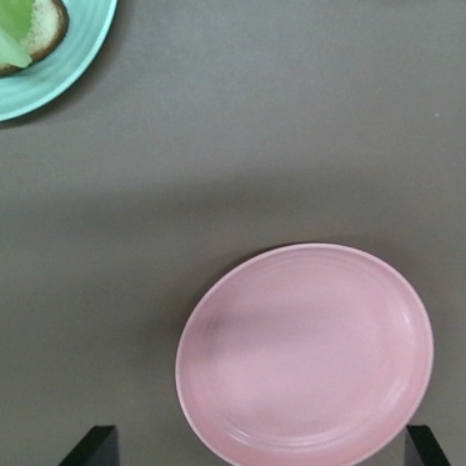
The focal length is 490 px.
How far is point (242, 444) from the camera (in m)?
0.39
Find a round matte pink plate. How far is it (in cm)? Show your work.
Location: (305, 359)
Opposite edges: (214, 451), (394, 271)
Apparent span = √((394 - 214)² + (451 - 271)²) = 255 px
True span ≈ 19.8 cm
Depth = focal length × true span / apparent span = 490 × 19.8 / 255 = 38.0 cm
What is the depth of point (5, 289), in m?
0.34
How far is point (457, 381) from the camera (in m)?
0.43
